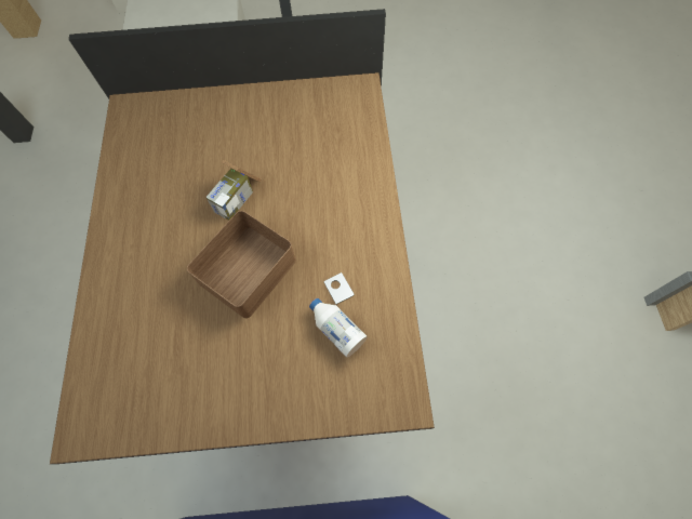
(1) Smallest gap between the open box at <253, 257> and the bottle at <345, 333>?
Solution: 0.109 m
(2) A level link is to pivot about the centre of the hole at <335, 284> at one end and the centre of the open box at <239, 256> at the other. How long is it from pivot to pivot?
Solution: 0.223 m
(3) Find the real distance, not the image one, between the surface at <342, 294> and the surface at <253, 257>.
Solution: 0.246 m
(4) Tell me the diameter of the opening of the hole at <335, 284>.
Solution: 0.024 m
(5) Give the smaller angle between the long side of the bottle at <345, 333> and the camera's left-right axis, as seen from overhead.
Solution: 46 deg
